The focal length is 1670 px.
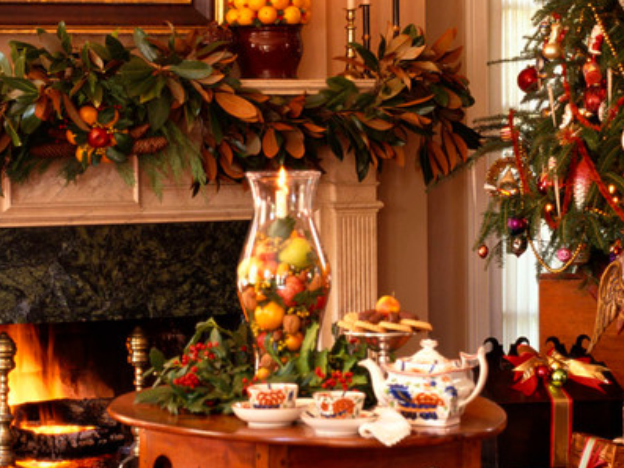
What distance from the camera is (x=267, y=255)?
11.2 feet

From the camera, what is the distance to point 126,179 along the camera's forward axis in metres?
5.59

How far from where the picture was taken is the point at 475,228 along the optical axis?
258 inches

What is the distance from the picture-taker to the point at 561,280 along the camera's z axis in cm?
585

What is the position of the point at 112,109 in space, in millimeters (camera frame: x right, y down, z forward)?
(-641, -401, 5340)

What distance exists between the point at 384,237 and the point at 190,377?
2.72 m

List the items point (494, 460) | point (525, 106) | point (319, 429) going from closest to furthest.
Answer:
point (319, 429) → point (494, 460) → point (525, 106)

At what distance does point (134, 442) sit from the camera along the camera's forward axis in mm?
6007

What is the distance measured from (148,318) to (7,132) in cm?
90

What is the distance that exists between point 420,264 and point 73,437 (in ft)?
4.65

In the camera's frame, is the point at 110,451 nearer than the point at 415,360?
No

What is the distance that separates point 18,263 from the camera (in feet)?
18.5

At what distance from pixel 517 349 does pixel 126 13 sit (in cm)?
175

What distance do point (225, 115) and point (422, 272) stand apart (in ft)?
3.75

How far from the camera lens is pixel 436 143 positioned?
5.93 m

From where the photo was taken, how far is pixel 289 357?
3416 millimetres

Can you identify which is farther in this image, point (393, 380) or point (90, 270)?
point (90, 270)

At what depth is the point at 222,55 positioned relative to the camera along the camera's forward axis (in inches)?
215

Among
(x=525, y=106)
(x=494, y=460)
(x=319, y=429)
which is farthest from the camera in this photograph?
(x=525, y=106)

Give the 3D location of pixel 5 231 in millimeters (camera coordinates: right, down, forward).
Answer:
(-1027, -9, 5611)

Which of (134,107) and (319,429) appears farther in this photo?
(134,107)

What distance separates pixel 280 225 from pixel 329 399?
41 centimetres

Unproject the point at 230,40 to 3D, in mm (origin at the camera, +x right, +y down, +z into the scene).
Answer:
(-281, -666, 5695)
